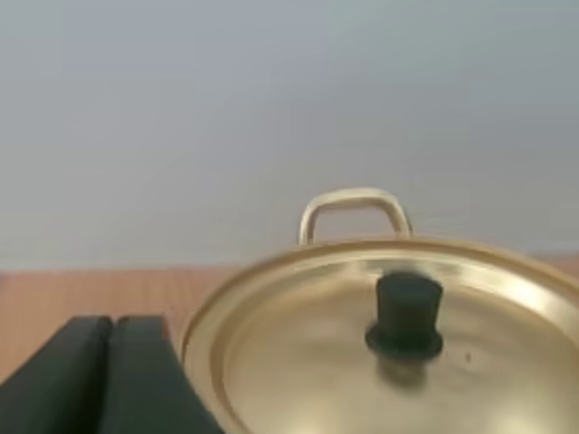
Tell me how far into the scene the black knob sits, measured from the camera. 285 mm
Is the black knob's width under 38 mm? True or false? true
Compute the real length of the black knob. 31 mm
